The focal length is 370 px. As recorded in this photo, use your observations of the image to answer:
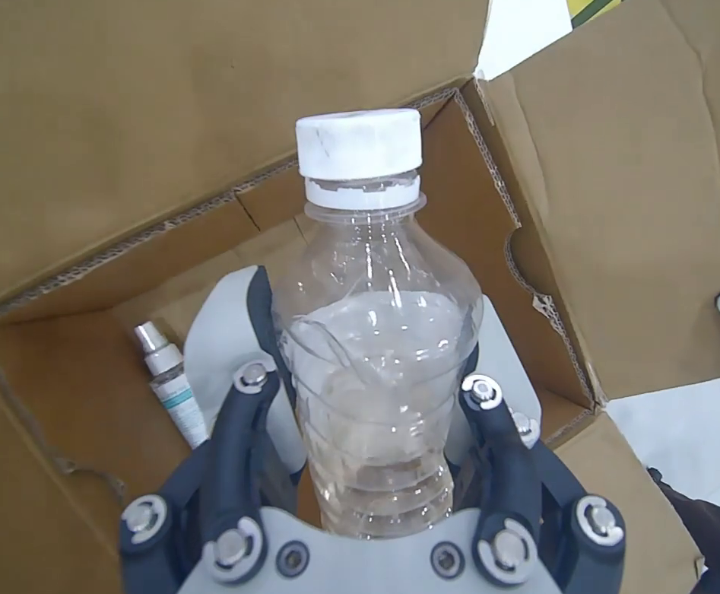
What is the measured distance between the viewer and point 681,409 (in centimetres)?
136.5

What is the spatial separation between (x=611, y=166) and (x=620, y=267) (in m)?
0.060

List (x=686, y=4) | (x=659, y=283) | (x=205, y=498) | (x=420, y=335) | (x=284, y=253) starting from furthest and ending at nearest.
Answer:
(x=284, y=253), (x=659, y=283), (x=686, y=4), (x=420, y=335), (x=205, y=498)

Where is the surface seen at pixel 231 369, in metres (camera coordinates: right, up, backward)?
(-0.035, -0.020, -0.100)

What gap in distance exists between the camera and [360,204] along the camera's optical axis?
93 mm

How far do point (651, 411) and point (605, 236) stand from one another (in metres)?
1.577

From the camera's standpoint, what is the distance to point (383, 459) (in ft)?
0.347

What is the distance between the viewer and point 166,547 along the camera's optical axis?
0.220ft

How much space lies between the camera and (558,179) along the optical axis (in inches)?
8.13

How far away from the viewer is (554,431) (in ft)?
0.754

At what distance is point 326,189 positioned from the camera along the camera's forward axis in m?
0.094

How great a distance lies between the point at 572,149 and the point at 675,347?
0.143 metres

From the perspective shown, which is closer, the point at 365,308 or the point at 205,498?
the point at 205,498

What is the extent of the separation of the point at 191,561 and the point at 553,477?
3.06 inches

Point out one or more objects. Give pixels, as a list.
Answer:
- clear white-capped plastic bottle (363, 264)

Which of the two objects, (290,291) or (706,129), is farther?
(706,129)

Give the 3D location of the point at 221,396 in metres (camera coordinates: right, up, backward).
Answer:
(-0.038, -0.027, -0.100)

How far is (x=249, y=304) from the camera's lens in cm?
10.8
